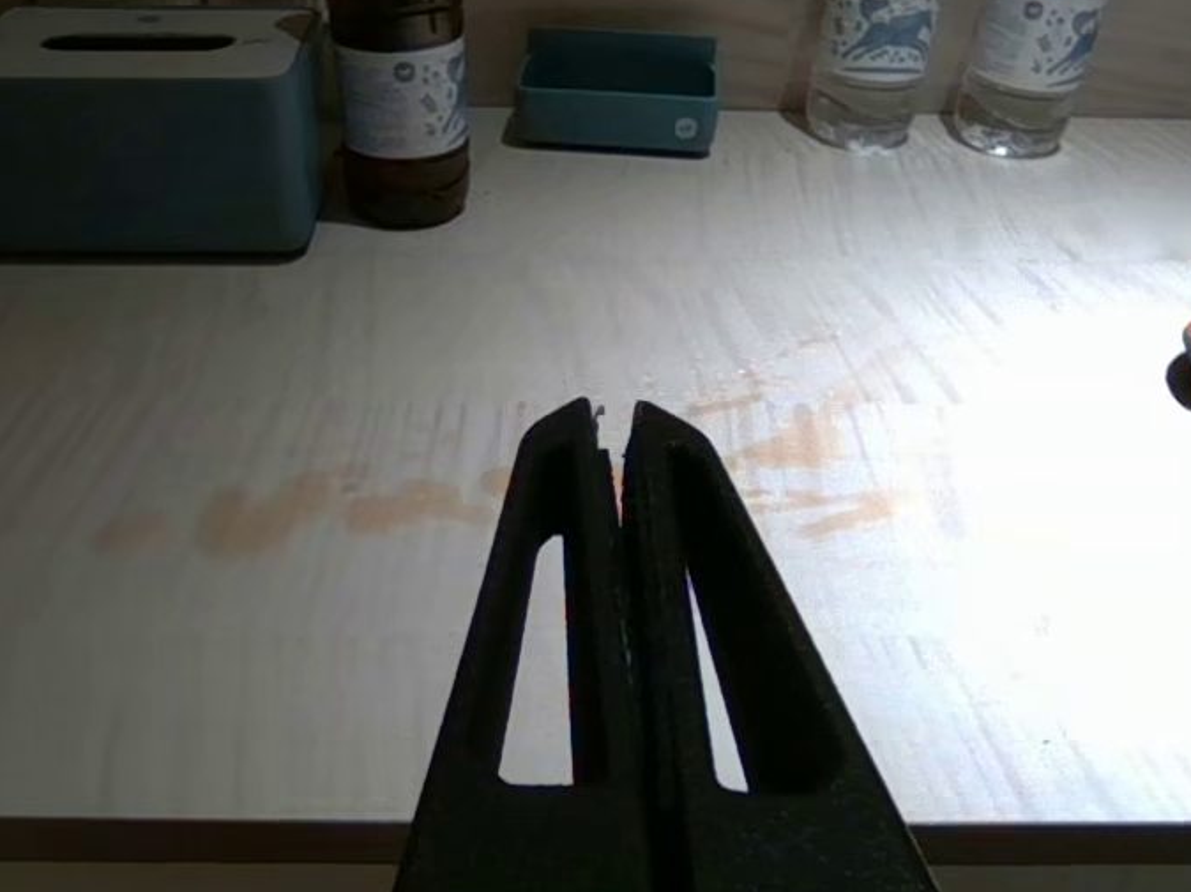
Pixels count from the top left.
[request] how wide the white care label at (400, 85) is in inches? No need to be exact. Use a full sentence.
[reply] The real width of the white care label at (400, 85) is roughly 2 inches.
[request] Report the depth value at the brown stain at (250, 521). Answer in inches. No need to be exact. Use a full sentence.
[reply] The estimated depth of the brown stain at (250, 521) from the camera is 16 inches.
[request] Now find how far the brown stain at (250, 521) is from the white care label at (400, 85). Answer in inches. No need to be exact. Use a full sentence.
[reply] The estimated distance from the brown stain at (250, 521) to the white care label at (400, 85) is 9 inches.
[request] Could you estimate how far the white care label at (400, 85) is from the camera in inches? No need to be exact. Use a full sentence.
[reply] From the lens, the white care label at (400, 85) is about 21 inches away.
